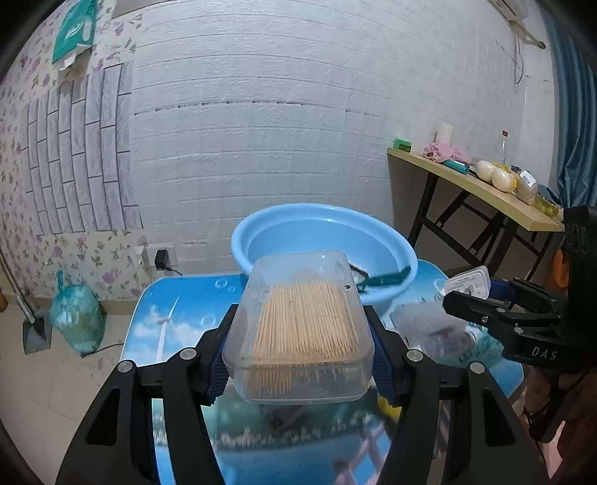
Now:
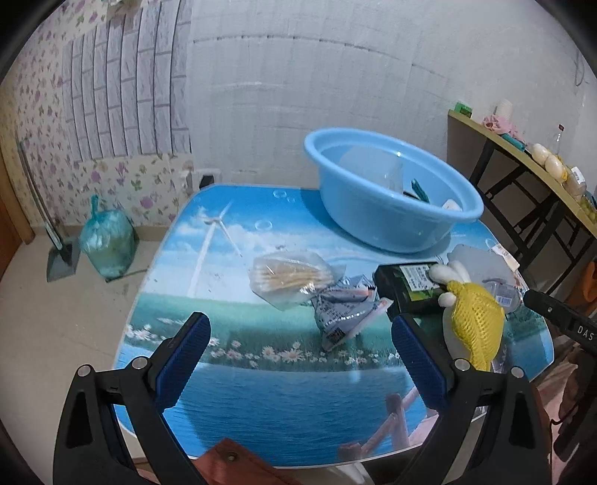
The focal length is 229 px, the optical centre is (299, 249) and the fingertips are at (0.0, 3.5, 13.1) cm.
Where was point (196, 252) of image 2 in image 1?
[154, 352]
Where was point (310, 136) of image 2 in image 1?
[238, 228]
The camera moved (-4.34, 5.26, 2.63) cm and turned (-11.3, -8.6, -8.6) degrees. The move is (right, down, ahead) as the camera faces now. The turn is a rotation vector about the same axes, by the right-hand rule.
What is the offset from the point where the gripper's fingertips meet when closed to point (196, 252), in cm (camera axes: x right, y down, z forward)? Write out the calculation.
Same point in image 1: (154, 352)
Lens distortion: too large to triangulate
Depth by eye ≈ 24.0 cm
Right of the camera ≈ -11.6 cm
Down from the camera ≈ 0.3 cm
From the fingertips = (right, down, depth) − fingertips = (-11.6, 0.3, 24.0) − (0.0, 3.5, 13.1) = (-11.6, -3.2, 10.9) cm
Would closing now pinch that exact spot? no
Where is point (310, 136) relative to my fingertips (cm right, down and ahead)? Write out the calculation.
Same point in image 1: (238, 228)
Lens distortion: too large to triangulate
Depth by eye ≈ 28.1 cm
Right of the camera ≈ 1.4 cm
Down from the camera ≈ -15.2 cm
From the fingertips = (right, down, depth) − fingertips = (1.4, -15.2, 28.1) − (0.0, 3.5, 13.1) = (1.4, -18.7, 15.0) cm
Would closing now pinch that exact spot? no
